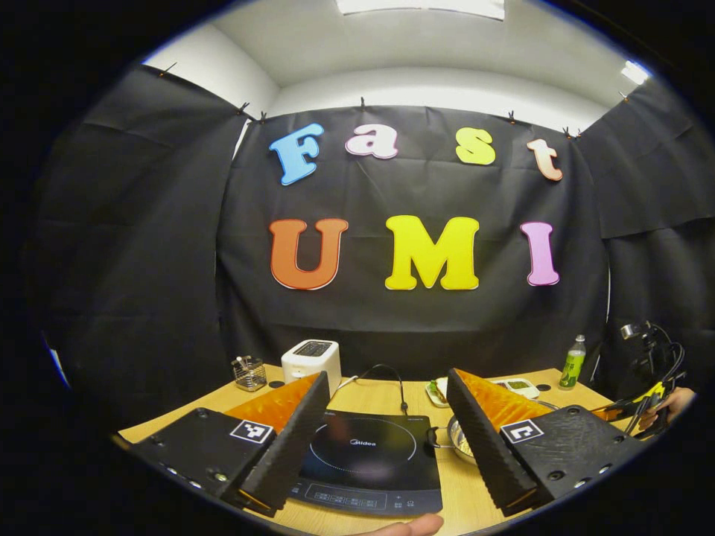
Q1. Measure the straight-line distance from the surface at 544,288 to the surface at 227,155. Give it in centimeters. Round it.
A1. ~152 cm

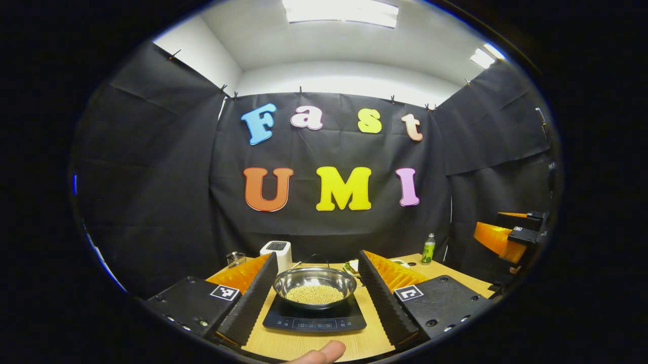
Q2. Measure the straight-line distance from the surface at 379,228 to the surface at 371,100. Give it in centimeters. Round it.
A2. ~115 cm

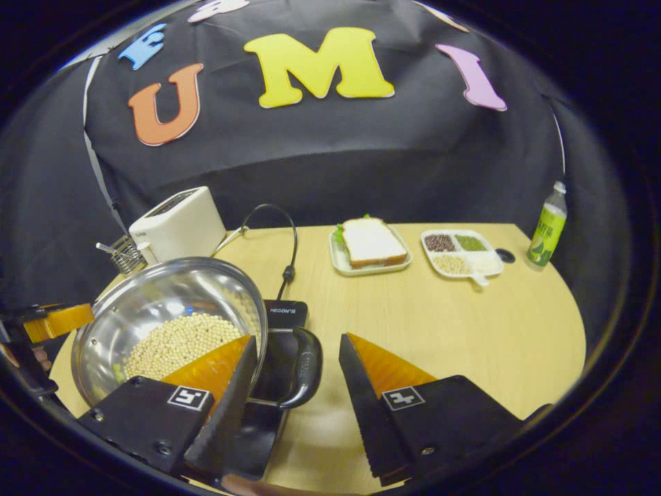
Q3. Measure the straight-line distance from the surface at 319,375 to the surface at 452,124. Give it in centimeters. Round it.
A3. ~69 cm

